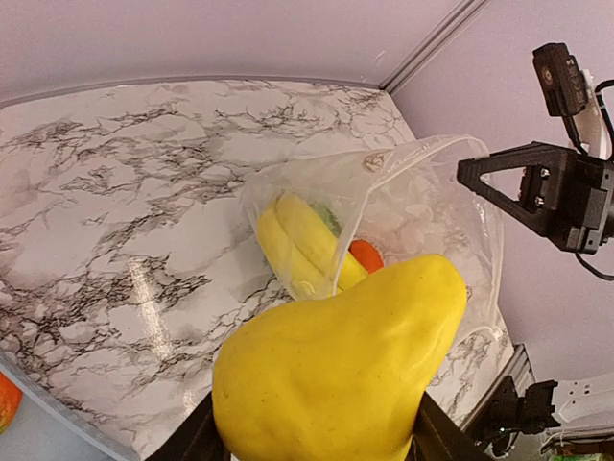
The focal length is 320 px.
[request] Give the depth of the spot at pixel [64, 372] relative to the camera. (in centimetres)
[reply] 24.1
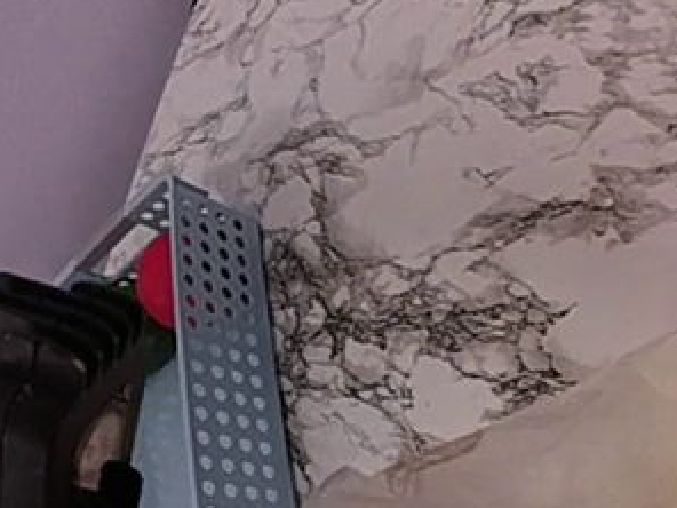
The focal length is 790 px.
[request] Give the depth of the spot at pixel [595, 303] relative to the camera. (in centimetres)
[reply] 35.8
